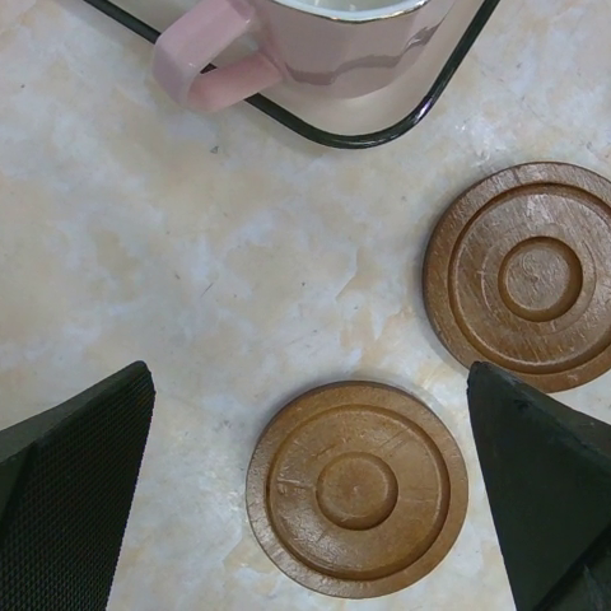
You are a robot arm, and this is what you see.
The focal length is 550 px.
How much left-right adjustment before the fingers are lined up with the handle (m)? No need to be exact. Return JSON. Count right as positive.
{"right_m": -0.03}
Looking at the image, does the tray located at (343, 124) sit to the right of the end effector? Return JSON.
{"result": true}
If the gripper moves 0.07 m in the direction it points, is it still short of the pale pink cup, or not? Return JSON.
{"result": true}
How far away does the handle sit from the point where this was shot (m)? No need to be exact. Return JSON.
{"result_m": 0.17}
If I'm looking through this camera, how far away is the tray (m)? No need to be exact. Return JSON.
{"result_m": 0.26}
